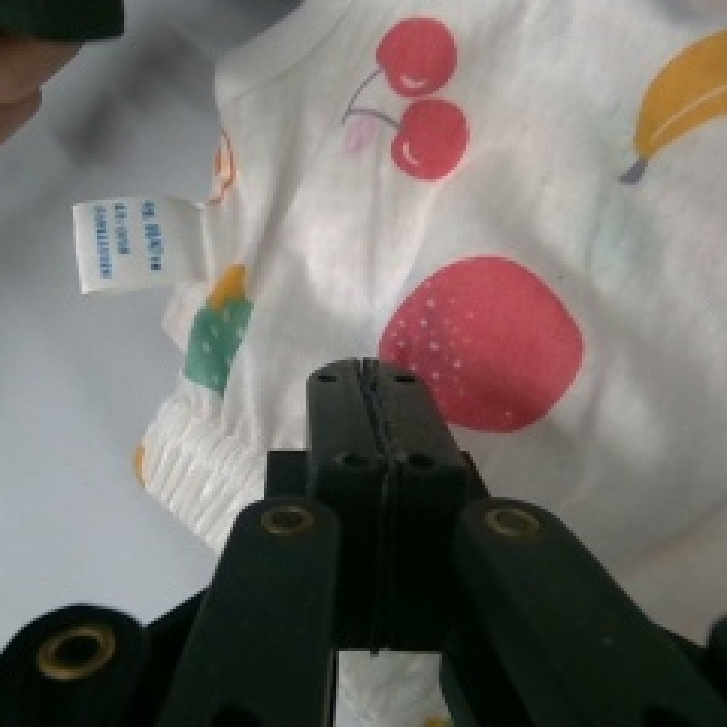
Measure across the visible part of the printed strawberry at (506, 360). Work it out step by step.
Actual span ≈ 3.4 cm
Opposite edges: (425, 283), (552, 404)
Span in the image = √((552 − 425)² + (404 − 283)²) = 175 px
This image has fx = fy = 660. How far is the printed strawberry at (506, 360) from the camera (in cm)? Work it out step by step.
Depth = focal length × actual span ÷ span in the image = 660 × 3.4 ÷ 175 = 12.8 cm
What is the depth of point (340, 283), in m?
0.141
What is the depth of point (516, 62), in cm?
12.5
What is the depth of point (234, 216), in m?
0.156
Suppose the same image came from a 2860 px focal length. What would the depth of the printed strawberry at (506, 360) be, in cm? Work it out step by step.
Depth = focal length × actual span ÷ span in the image = 2860 × 3.4 ÷ 175 = 55.6 cm
